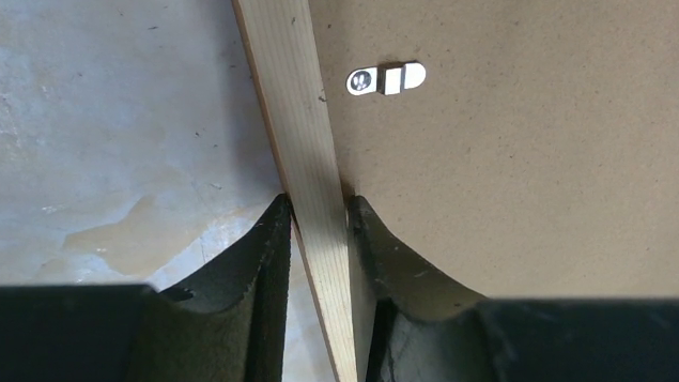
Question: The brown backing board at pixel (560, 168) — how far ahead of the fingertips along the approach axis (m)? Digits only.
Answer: 0.032

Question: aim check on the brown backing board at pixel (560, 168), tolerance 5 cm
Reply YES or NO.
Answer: NO

